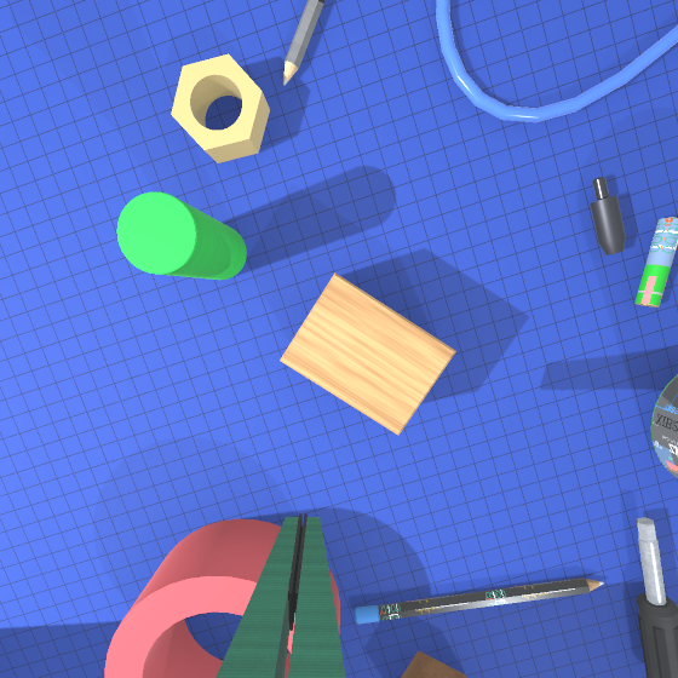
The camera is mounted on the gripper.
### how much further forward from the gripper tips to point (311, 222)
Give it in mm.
122mm or so.

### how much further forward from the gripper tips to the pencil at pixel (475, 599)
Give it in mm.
76mm or so.

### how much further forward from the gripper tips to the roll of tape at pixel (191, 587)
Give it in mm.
44mm or so.

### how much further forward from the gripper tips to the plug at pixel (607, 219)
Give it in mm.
109mm or so.

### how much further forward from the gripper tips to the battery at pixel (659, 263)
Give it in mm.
106mm or so.

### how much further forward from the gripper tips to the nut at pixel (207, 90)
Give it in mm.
124mm or so.

